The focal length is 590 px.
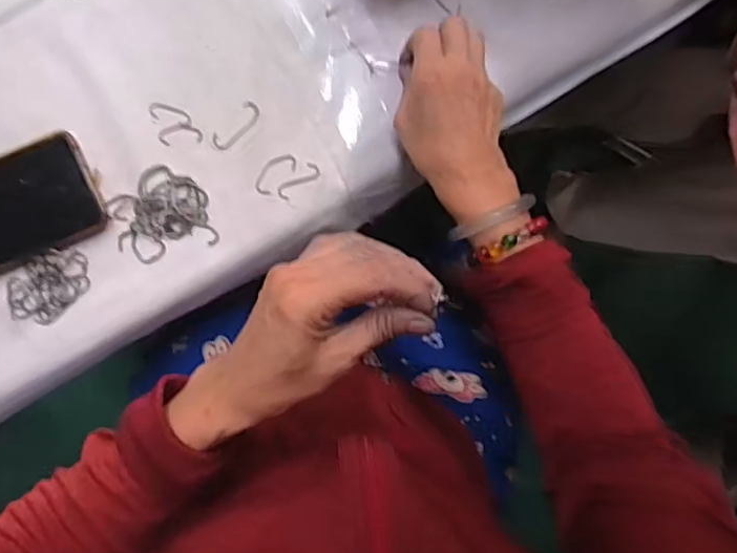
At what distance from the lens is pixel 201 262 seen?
44.8 cm

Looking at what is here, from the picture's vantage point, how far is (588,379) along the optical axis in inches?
15.36

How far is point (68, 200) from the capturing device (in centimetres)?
41.5

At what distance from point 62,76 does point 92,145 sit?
0.183ft

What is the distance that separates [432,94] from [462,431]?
269 millimetres

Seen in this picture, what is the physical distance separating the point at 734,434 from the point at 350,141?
1331mm

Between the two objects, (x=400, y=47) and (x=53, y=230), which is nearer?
(x=53, y=230)

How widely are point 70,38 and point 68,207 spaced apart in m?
0.126

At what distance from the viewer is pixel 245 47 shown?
446 millimetres

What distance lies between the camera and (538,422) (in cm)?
41.6

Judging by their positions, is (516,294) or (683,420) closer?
(516,294)

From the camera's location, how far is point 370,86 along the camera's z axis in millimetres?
467

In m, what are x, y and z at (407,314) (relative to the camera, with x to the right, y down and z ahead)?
(0.019, 0.019, 0.306)

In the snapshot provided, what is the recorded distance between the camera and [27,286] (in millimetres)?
417

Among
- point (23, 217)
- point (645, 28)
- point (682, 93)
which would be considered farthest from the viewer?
point (682, 93)

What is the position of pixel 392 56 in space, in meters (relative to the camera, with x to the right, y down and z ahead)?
(0.017, -0.173, 0.467)

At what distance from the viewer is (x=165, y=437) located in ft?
1.007

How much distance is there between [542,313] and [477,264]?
5.2cm

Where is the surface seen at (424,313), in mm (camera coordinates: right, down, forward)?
(27, 18, 304)

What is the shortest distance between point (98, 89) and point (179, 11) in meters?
0.086

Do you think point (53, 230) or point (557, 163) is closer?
point (53, 230)

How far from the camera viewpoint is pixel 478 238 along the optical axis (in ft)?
1.379

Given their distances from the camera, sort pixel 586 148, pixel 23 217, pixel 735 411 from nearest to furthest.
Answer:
pixel 23 217 < pixel 586 148 < pixel 735 411
